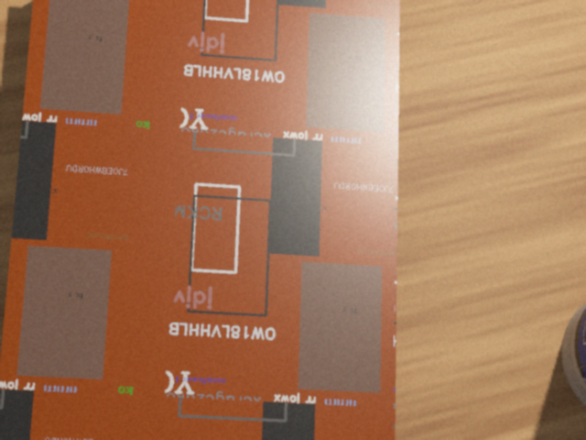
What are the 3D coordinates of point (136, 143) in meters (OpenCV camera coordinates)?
(-0.054, -0.026, 0.462)

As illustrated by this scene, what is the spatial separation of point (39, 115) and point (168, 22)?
0.185ft

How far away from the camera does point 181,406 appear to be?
44.0cm

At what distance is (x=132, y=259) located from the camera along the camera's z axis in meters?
0.45

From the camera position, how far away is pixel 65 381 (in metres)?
0.44

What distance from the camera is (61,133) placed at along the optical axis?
18.11 inches

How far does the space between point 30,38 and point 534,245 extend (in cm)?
19.7

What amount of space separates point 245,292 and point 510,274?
0.343 feet

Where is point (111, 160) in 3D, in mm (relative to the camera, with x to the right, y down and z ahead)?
(-62, -20, 460)

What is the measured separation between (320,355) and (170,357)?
50mm

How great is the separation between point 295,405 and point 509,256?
0.11m

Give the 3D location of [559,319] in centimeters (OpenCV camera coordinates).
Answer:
(9.8, 3.6, 49.2)

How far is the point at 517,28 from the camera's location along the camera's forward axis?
521 mm

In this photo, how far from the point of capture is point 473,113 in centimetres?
50.9

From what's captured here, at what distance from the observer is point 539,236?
0.50m

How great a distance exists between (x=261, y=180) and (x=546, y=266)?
0.373 feet

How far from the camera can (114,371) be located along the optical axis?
0.44m

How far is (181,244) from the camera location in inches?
17.90
